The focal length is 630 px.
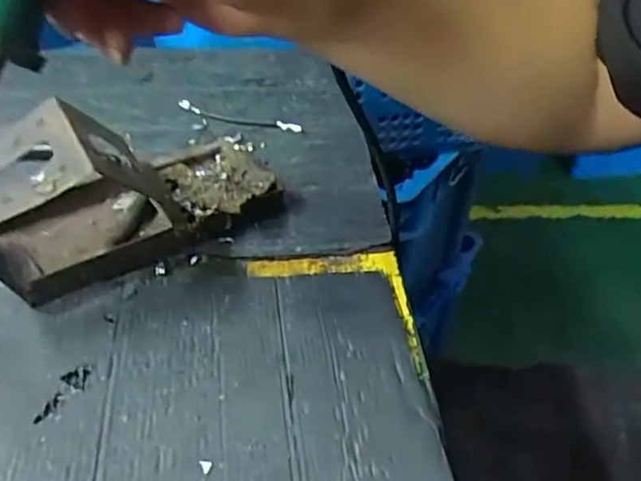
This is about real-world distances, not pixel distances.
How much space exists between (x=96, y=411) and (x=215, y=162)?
20.4 cm

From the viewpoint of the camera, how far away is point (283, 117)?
49.3 centimetres

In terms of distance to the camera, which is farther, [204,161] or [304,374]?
[204,161]

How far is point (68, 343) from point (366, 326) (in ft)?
0.49

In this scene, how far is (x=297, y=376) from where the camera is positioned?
11.99 inches

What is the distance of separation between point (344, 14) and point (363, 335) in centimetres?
15.9

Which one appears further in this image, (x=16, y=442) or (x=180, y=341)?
(x=180, y=341)

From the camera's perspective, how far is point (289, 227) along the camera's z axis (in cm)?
40.0

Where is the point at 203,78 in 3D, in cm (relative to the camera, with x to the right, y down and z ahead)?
(-9.5, -13.2, 51.5)

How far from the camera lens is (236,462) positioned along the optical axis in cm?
26.8

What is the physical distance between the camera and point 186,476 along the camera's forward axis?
0.862ft

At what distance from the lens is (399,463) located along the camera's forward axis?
269 mm

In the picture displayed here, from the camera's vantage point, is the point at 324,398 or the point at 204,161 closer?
the point at 324,398

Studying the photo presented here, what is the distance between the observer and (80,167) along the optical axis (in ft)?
1.01

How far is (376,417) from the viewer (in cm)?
28.9

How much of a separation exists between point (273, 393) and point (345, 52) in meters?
0.17

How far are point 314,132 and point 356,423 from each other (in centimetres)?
26.3

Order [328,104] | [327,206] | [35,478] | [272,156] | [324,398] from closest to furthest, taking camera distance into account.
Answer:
[35,478] → [324,398] → [327,206] → [272,156] → [328,104]

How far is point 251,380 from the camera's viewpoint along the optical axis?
0.991 ft

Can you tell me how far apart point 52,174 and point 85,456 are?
134mm

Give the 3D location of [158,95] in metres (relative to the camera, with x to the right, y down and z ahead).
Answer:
(-0.129, -0.116, 0.506)

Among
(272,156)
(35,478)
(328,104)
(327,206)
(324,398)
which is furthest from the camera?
(328,104)

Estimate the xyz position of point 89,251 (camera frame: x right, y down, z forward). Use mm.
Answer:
(-131, 6, 363)
